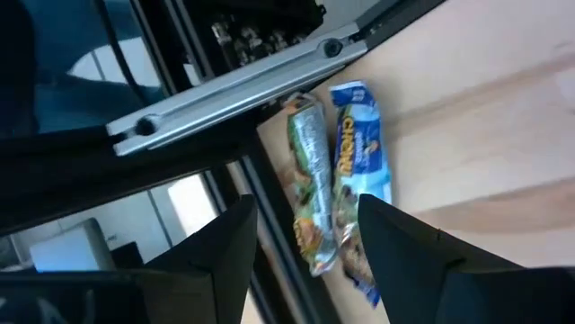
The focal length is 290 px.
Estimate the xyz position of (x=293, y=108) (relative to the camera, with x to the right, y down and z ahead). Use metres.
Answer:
(0.005, -0.032, 0.186)

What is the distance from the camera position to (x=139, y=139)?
0.527ft

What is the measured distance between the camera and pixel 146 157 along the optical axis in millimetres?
172

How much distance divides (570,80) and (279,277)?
0.212m

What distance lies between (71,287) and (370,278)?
0.583 feet

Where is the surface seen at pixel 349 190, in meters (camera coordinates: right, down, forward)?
(0.037, 0.018, 0.171)

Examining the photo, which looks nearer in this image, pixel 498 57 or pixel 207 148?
pixel 498 57

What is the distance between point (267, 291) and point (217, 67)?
0.605ft

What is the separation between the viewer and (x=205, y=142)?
20.0 cm

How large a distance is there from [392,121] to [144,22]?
9.33 inches

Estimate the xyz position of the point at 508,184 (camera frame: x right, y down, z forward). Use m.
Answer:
(0.107, 0.012, 0.138)

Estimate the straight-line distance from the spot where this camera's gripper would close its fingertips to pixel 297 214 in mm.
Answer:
102

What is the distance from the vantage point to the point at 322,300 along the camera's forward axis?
0.222 metres

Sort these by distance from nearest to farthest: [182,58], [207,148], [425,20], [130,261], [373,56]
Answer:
1. [425,20]
2. [373,56]
3. [207,148]
4. [182,58]
5. [130,261]

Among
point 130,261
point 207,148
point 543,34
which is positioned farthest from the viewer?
point 130,261

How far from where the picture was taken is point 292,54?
0.168 meters

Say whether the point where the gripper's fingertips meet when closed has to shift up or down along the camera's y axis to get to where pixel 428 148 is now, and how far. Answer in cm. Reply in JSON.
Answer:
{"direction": "up", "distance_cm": 2.5}

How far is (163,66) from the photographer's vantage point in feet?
0.873

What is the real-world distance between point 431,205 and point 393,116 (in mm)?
54

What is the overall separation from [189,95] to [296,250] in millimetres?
136

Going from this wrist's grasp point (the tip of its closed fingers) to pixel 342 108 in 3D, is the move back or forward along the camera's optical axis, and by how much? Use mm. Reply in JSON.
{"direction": "forward", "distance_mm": 61}

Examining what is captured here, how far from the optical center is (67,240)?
1.529 feet

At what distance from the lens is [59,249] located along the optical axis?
20.07 inches

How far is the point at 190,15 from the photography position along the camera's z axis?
227 mm

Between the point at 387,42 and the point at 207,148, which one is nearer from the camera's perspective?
the point at 387,42

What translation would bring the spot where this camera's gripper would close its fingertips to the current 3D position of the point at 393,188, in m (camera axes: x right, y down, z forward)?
(0.054, -0.001, 0.066)
